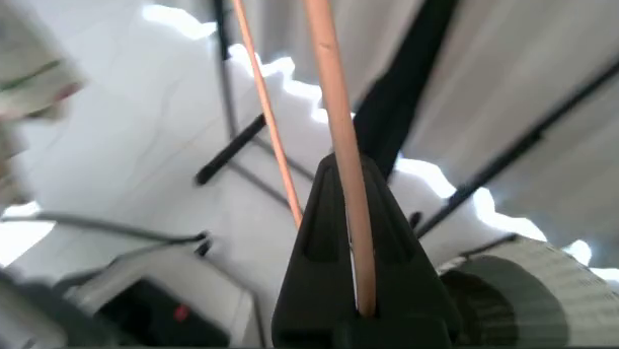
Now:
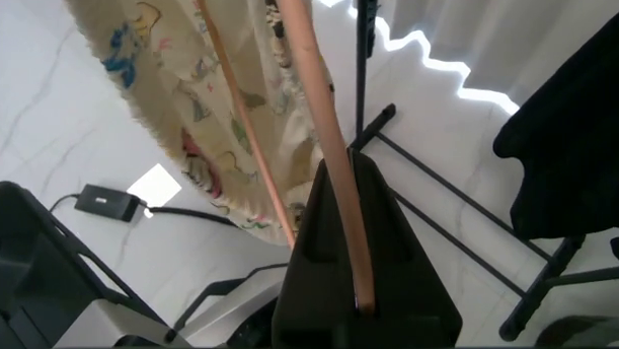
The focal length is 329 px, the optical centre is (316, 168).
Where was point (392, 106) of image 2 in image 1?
[262, 116]
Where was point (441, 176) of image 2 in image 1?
[307, 173]
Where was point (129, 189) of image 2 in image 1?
out of view
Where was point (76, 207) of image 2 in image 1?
out of view
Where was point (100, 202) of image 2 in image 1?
out of view
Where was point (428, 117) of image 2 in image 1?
[295, 124]
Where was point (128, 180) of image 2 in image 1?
out of view
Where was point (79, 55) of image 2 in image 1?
out of view
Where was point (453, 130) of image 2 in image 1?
[316, 135]
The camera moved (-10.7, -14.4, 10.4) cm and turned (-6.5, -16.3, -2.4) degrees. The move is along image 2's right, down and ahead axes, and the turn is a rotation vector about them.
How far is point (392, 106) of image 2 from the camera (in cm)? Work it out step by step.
Same point in image 1: (262, 116)
Lens distortion: small
Without the rotation = (262, 116) rotated by (6.5, 16.3, 2.4) degrees = (359, 77)
Disparity in x = 359 − 392 = -33 px
Pixels from centre = 359 − 316 = 43 px
Depth = (focal length × move right − pixels from centre × move ahead) ÷ disparity = (329 × (-10.7) − 43 × 10.4) ÷ (-33) = (-3520.3 − 447.2) ÷ (-33) = -3967.5 ÷ (-33) = 120.2 cm
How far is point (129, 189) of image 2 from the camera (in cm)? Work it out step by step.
Same point in image 1: out of view, so can't triangulate
Estimated depth ≈ 119.0 cm
